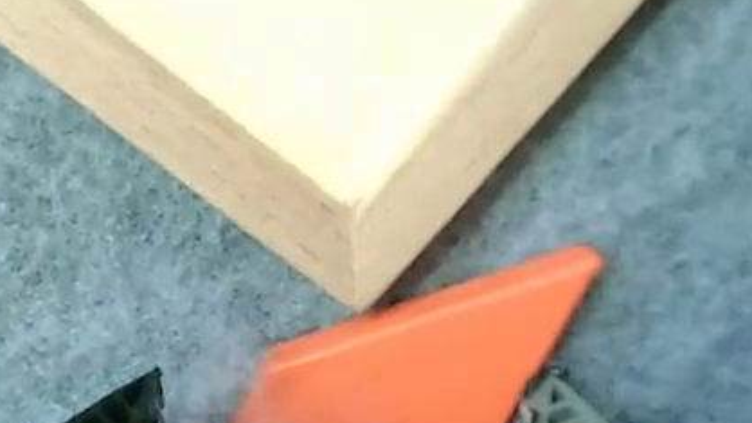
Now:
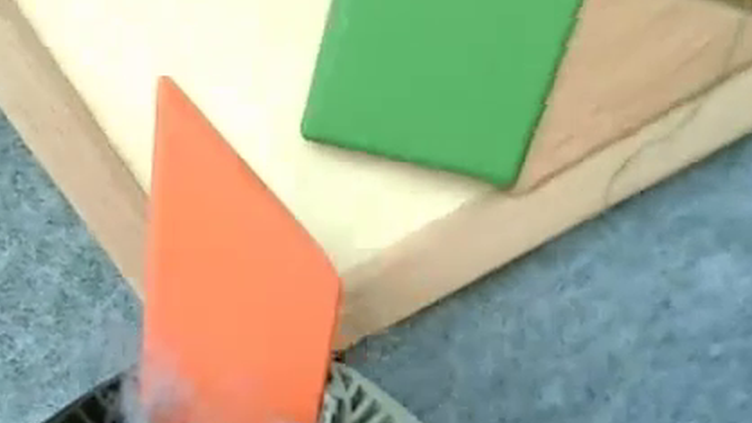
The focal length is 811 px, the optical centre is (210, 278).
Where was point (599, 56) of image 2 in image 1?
out of view
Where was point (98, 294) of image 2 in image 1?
[56, 159]
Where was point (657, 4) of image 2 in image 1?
out of view
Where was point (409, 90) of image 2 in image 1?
out of view
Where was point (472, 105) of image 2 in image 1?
out of view
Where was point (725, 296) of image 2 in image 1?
out of view
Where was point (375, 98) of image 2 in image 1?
out of view
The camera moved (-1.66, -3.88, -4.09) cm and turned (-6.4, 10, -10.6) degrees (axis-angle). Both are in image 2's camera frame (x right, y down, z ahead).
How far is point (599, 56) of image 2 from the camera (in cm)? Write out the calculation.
In image 1: out of view, so can't triangulate
Depth ≈ 12.6 cm
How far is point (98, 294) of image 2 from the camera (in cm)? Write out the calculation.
In image 1: (56, 159)
Lens distortion: small
Without the rotation = (56, 159) rotated by (6.4, -10, 10.6) degrees = (-67, 14)
Shift in y = 14 − 294 = -280 px
Pixels from centre = 14 − 278 = -264 px
Depth = (focal length × move down − pixels from centre × move ahead) ÷ shift = (811 × (-3.88) − (-264) × (-4.09)) ÷ (-280) = (-3146.68 − 1079.76) ÷ (-280) = -4226.44 ÷ (-280) = 15.1 cm
